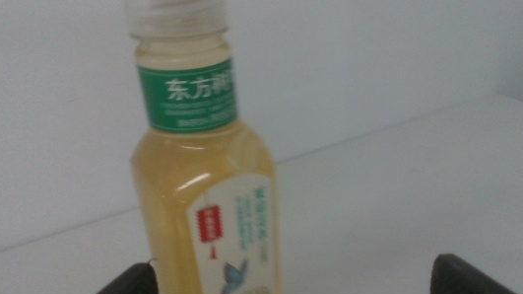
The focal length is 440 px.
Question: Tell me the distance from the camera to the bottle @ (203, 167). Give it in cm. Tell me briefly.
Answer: Estimated at 18.3 centimetres.

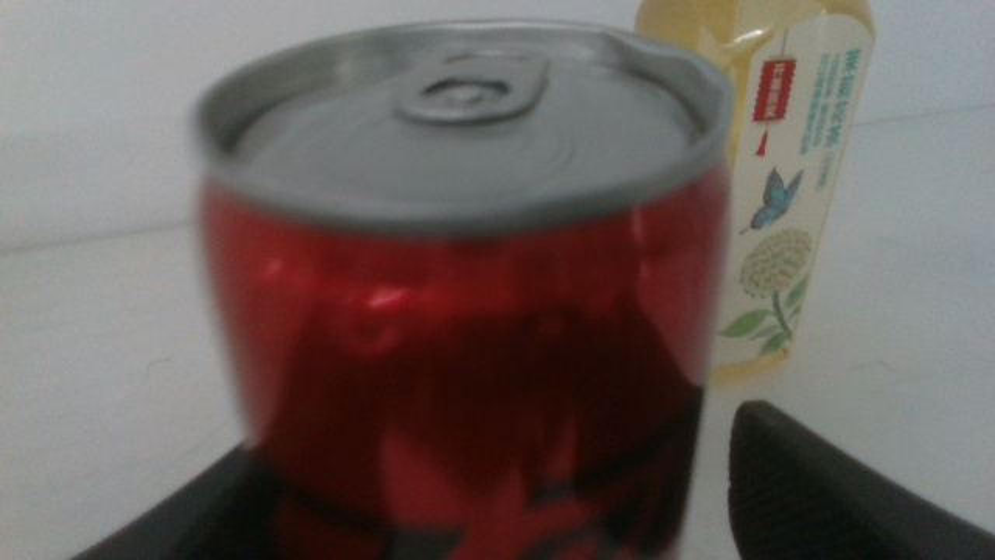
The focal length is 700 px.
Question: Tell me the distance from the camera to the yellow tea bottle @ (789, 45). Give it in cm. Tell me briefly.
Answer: Estimated at 19.3 centimetres.

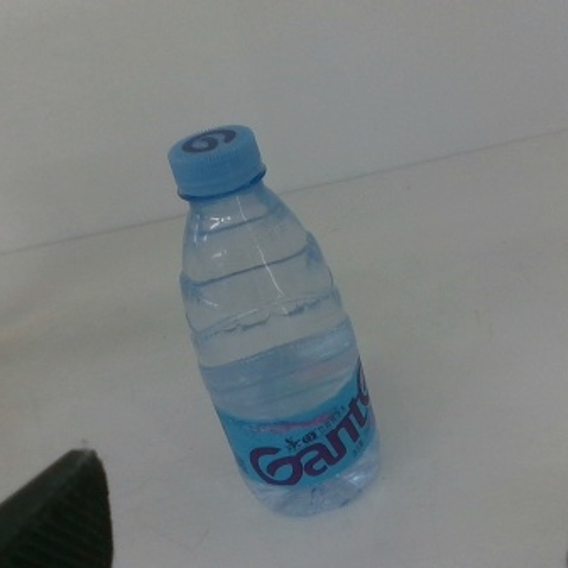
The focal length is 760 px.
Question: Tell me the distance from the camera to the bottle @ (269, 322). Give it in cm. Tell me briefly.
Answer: Estimated at 28.2 centimetres.

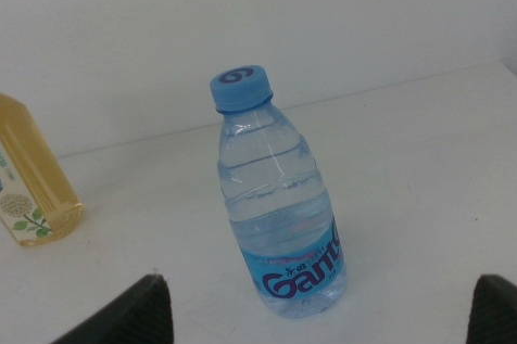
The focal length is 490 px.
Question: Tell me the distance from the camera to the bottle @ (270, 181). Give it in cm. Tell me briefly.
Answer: Estimated at 27.8 centimetres.

